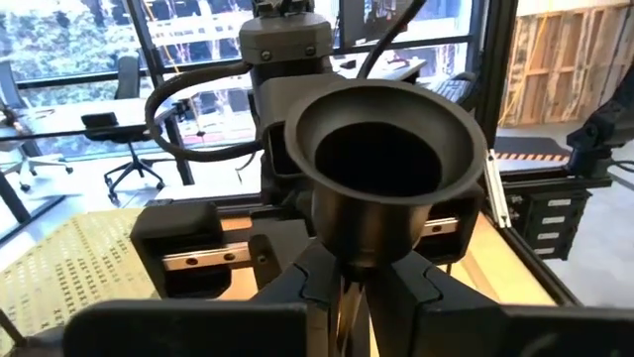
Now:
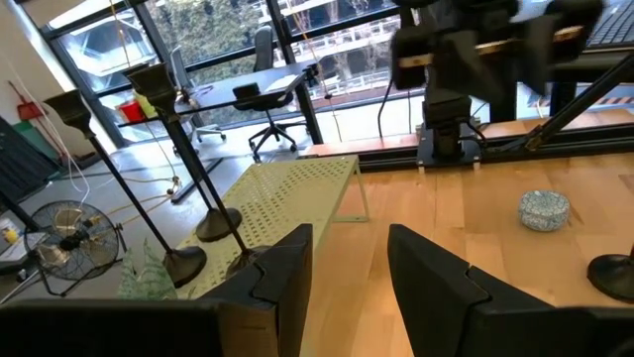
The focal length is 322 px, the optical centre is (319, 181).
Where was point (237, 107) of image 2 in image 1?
[89, 137]
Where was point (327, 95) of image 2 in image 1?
[199, 132]
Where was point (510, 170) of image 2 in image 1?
hidden
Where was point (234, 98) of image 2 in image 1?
[83, 127]
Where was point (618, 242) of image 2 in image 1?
hidden
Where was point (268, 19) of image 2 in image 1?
[138, 45]
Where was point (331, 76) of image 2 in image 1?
[210, 112]
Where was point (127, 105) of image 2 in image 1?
out of view
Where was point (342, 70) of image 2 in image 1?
[223, 107]
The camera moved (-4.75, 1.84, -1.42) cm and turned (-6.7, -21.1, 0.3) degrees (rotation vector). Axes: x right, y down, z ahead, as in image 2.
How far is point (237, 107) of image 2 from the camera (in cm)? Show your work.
In image 1: (89, 137)
Lens distortion: small
Corrected for the turn = (89, 137) rotated by (6.7, 21.1, -0.3) degrees = (233, 109)
Shift in x = 233 − 237 = -4 px, too small to triangulate
Estimated depth ≈ 236.6 cm
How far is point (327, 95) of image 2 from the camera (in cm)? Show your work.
In image 1: (199, 132)
Lens distortion: small
Corrected for the turn = (199, 132) rotated by (6.7, 21.1, -0.3) degrees = (321, 97)
Shift in x = 321 − 327 = -6 px, too small to triangulate
Estimated depth ≈ 345.1 cm
